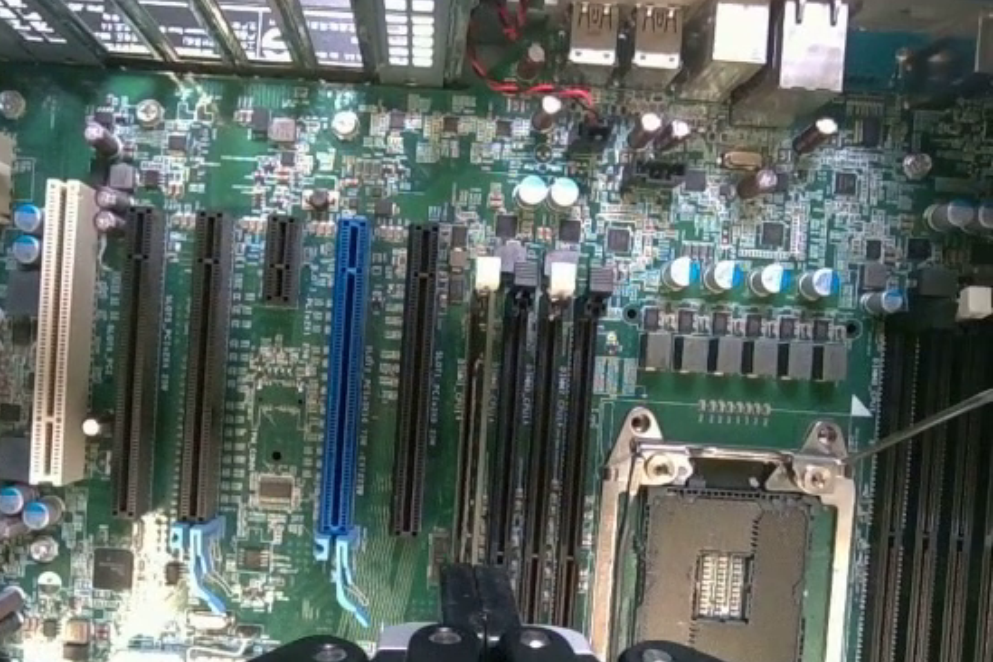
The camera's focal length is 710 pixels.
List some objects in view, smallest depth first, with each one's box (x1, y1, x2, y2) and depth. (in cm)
- white PCI slot: [29, 179, 98, 485]; 19.5 cm
- blue expansion slot: [315, 217, 371, 626]; 20.2 cm

